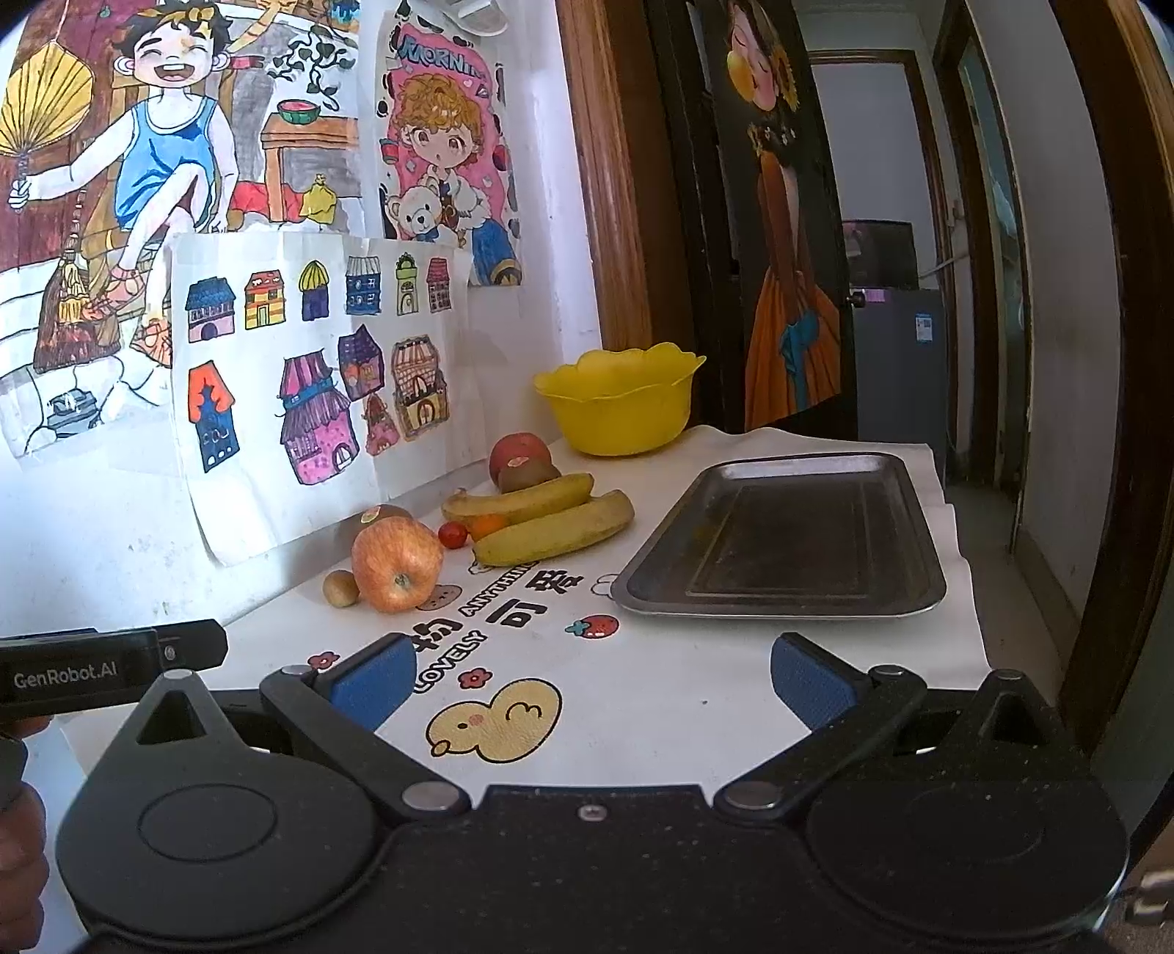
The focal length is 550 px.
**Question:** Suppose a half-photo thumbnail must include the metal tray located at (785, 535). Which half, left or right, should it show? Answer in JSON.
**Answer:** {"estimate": "right"}

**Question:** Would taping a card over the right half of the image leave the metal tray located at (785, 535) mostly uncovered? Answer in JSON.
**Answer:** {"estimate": "no"}

